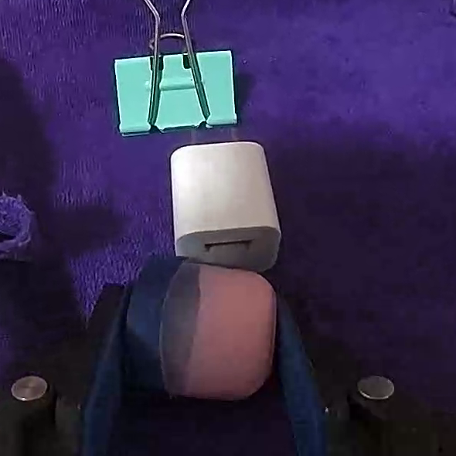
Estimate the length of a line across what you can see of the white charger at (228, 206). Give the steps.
Actual span: about 2.6 cm
Opposite edges: (172, 210), (275, 204)
Span in pixels = sqrt((275 - 172)^2 + (210 - 204)^2) = 103 px
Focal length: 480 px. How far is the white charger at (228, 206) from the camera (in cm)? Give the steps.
Depth = focal length * actual span / span in pixels = 480 * 2.6 / 103 = 12.1 cm
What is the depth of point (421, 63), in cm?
19.4
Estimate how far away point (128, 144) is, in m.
0.16
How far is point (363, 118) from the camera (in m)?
0.17
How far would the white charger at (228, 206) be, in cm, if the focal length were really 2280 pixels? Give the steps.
Depth = focal length * actual span / span in pixels = 2280 * 2.6 / 103 = 57.6 cm
